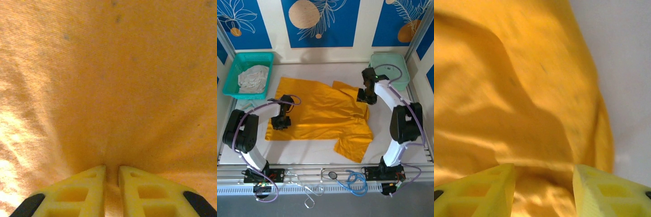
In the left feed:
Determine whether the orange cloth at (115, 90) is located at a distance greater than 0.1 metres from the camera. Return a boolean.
false
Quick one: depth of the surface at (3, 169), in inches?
3.9 inches
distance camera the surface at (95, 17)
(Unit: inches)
2.5 inches
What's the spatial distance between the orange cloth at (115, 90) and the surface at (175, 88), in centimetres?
2.3 centimetres
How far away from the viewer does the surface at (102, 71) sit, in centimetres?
7.1 centimetres
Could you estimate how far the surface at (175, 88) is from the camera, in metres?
0.069 metres
